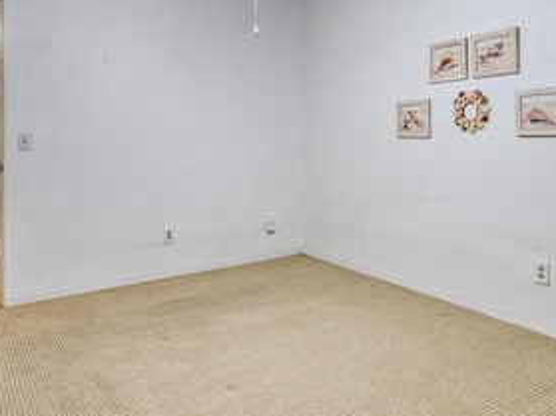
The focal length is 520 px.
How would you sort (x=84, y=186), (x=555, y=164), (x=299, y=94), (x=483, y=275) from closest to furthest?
(x=555, y=164) → (x=483, y=275) → (x=84, y=186) → (x=299, y=94)

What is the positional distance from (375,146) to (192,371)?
2094 mm

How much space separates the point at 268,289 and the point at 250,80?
67.7 inches

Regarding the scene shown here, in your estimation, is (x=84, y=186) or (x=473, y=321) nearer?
(x=473, y=321)

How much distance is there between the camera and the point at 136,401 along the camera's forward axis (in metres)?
2.30

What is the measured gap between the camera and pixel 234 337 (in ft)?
9.64

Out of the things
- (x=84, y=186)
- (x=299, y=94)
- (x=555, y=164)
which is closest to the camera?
(x=555, y=164)

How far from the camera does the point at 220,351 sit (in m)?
2.77

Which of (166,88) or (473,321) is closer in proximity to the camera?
(473,321)

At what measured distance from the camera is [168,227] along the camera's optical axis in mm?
4068

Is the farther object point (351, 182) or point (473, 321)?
point (351, 182)

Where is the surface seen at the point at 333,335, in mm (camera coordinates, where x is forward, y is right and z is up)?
(2921, 311, -662)

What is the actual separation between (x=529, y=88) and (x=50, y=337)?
2916mm

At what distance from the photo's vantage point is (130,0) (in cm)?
369

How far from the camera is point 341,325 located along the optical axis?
306 centimetres

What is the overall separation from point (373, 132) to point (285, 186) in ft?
3.43

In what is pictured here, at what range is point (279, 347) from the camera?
9.16ft

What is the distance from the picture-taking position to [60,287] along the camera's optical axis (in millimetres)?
3698

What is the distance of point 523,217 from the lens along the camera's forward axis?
2856 millimetres

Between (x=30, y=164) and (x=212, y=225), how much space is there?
1396 millimetres

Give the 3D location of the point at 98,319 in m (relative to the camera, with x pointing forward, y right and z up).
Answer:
(3.27, -1.04, -0.63)

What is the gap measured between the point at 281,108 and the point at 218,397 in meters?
2.74

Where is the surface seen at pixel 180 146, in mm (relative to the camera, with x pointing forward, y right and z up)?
(4051, -739, 500)
